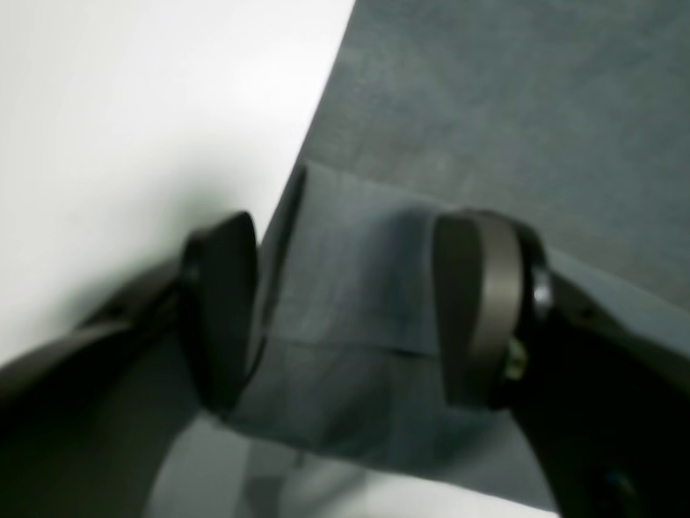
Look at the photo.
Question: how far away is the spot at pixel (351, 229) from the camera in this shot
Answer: About 5.7 inches.

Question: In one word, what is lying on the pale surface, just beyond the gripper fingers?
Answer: Cloth

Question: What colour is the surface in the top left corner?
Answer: White

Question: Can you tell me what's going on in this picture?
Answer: Two dark, blurry gripper fingers are positioned over a piece of folded cloth lying on a pale surface.

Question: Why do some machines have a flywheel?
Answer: A flywheel stores spinning energy, which helps keep the machine running smoothly.

